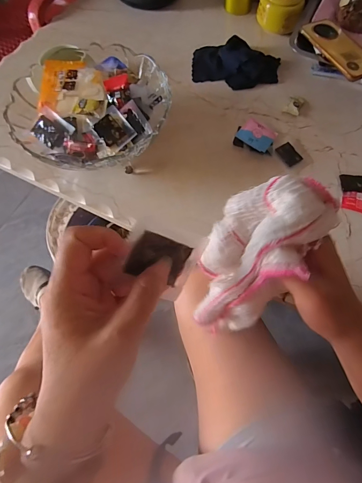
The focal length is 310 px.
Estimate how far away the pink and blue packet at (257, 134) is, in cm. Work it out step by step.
Edge pixels: (237, 130), (273, 144)
Physical size ≈ 6.9 cm
Size in the image = √((273 - 237)² + (144 - 130)²) = 39 px
Distance = focal length · physical size / size in the image = 310 · 6.9 / 39 = 54.8 cm
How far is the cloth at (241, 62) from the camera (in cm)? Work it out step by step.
Edge pixels: (193, 54), (278, 70)
Physical size ≈ 17.6 cm
Size in the image = √((278 - 193)² + (70 - 54)²) = 86 px
Distance = focal length · physical size / size in the image = 310 · 17.6 / 86 = 63.4 cm
